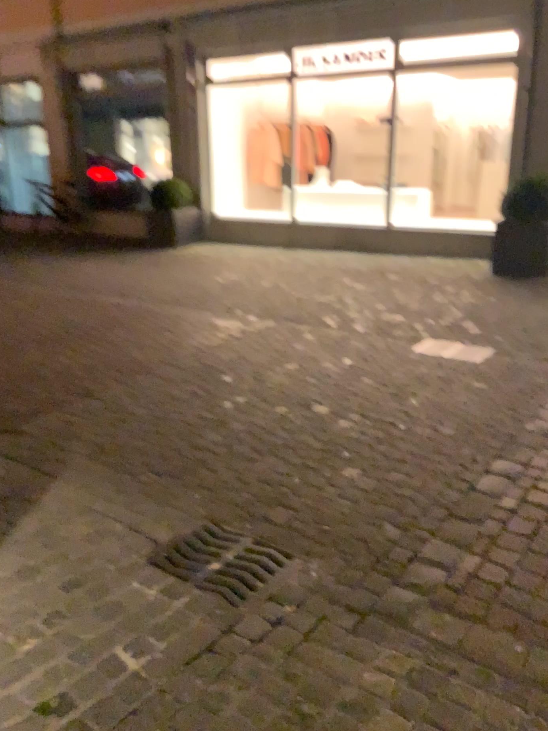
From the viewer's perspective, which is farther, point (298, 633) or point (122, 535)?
point (122, 535)

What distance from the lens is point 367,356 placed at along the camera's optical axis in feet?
14.4

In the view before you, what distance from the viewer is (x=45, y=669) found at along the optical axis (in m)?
1.84

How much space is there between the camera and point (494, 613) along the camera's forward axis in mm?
2049

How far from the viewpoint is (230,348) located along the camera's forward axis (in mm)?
4645

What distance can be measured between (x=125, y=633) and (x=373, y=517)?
1.06m

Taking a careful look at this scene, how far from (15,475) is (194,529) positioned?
39.1 inches

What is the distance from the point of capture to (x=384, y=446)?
10.3 ft

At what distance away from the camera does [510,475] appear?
2.82 m

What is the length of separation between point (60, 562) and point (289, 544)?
0.84m

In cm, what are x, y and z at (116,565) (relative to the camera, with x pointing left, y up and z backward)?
(57, -72, -232)

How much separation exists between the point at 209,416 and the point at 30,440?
94 cm

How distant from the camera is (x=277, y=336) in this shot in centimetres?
489

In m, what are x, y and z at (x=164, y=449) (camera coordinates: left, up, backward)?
(0.55, -0.42, -3.19)

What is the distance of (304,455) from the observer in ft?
10.1

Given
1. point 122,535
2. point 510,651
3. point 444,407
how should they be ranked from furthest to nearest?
point 444,407
point 122,535
point 510,651

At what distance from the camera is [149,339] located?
4902mm

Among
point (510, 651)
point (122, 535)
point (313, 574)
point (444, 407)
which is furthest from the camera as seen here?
point (444, 407)

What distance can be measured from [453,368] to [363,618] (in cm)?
239

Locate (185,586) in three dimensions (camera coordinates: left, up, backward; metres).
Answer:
(0.31, -0.76, -2.22)

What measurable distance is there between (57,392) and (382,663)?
273cm

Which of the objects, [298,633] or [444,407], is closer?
[298,633]
